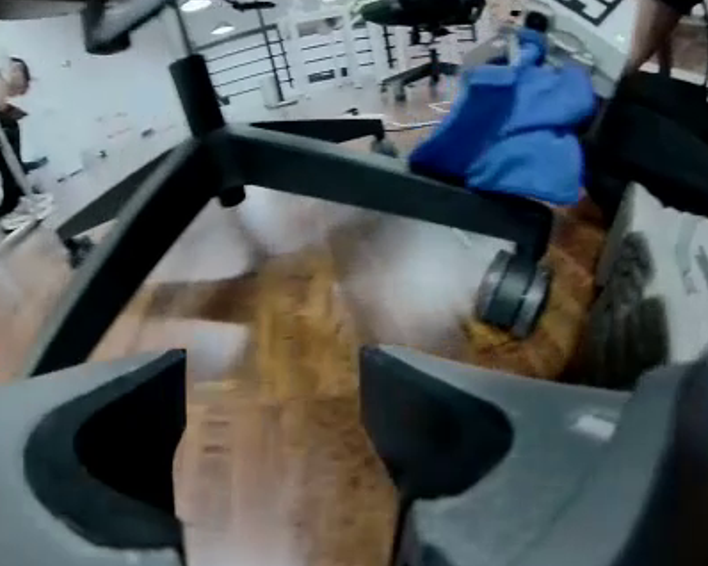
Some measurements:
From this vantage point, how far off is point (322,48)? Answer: 2.364 m.
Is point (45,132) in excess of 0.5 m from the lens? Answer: Yes.
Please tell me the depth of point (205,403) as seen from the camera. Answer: 0.198 m.
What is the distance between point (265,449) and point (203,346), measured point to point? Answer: 0.118 m.
